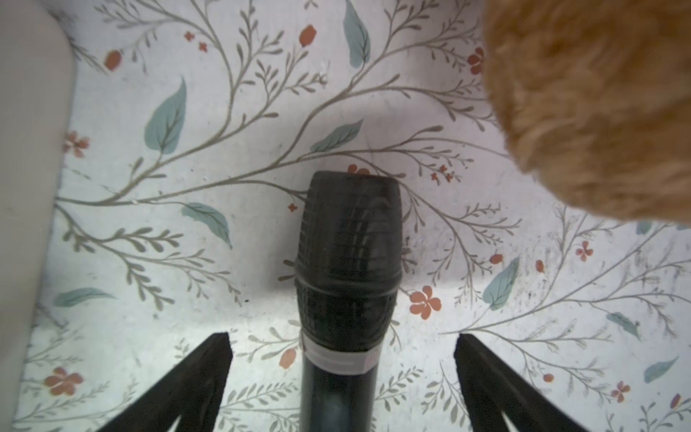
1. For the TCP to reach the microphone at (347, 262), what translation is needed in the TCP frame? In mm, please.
Right: 1 millimeter, up: 35 millimeters, forward: 6 millimeters
